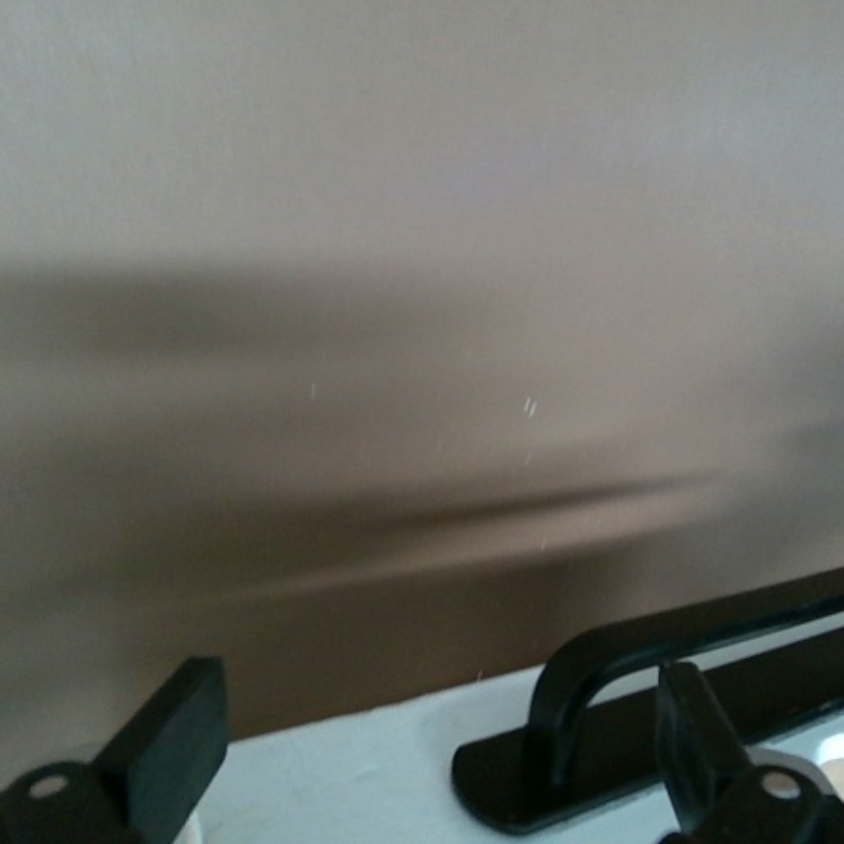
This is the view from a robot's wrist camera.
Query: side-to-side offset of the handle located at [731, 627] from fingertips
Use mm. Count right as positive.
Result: 87
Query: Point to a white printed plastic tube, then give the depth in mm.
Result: not visible
